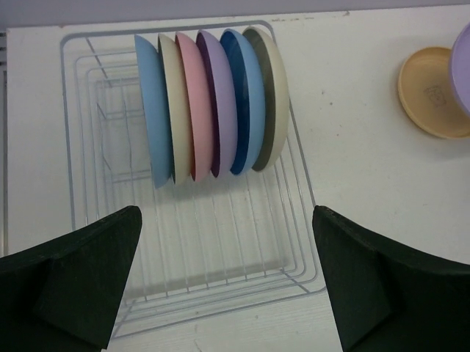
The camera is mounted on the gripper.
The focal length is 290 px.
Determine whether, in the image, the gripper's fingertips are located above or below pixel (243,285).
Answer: Above.
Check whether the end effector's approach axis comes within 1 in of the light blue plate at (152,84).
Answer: Nope.
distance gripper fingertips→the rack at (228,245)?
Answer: 324 mm.
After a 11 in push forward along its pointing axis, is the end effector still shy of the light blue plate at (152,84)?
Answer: Nope.
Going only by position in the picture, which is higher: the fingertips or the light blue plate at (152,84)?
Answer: The light blue plate at (152,84).
